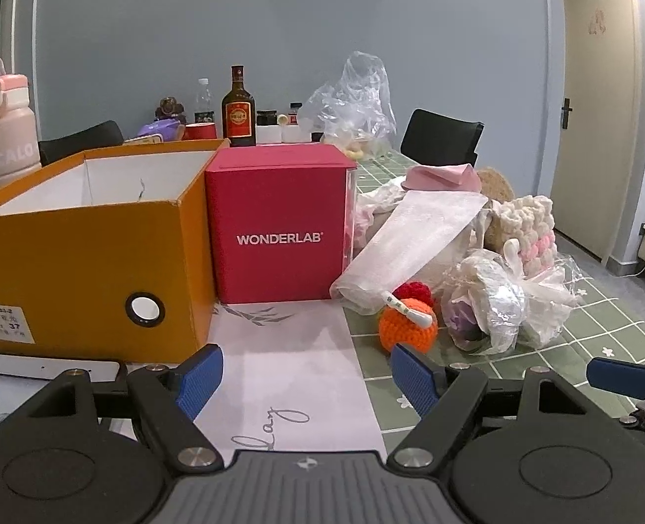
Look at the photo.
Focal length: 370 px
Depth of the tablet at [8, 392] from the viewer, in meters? 0.183
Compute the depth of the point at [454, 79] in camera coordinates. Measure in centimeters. 121.7
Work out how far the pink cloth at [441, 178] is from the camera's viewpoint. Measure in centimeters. 37.8
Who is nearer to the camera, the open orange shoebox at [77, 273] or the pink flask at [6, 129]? open orange shoebox
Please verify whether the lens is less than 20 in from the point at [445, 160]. no
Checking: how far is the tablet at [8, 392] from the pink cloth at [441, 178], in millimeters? 445
